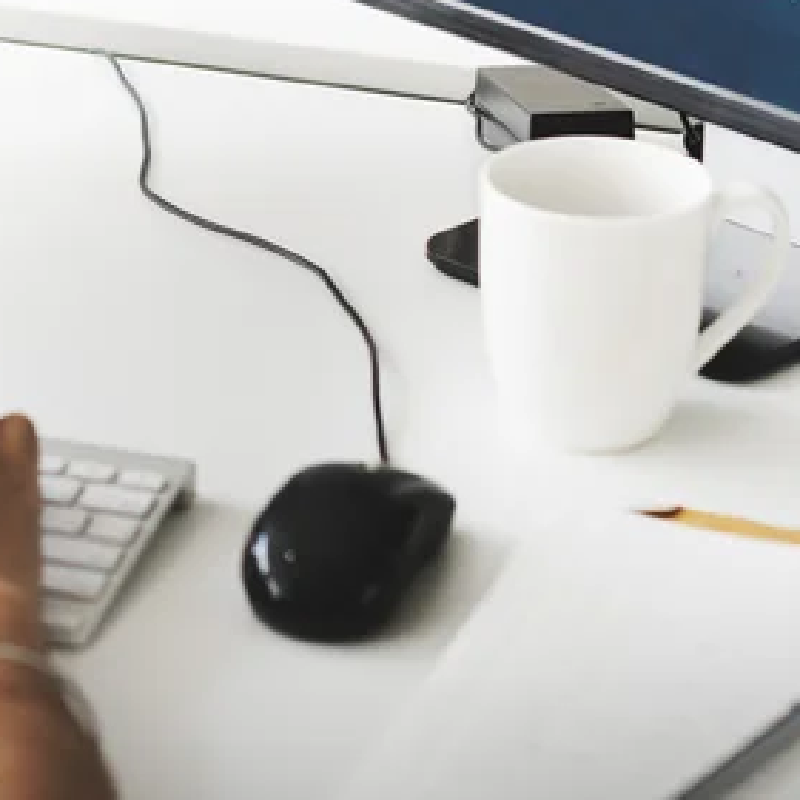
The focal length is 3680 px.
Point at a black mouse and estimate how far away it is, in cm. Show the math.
Pixel: (343, 550)
Opposite edges: (251, 604), (439, 488)
Span in the image = sqrt((439 - 251)^2 + (604 - 488)^2) = 221 px
Actual span: about 8.2 cm
Distance = focal length * actual span / span in the image = 3680 * 8.2 / 221 = 136.5 cm
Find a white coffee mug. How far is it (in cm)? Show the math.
Pixel: (604, 286)
Opposite edges: (562, 448), (641, 143)
Span in the image = sqrt((641 - 562)^2 + (448 - 143)^2) = 315 px
Actual span: about 12.7 cm
Distance = focal length * actual span / span in the image = 3680 * 12.7 / 315 = 148.4 cm
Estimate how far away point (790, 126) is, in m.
1.549
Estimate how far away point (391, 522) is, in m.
1.379
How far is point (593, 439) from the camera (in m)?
1.496
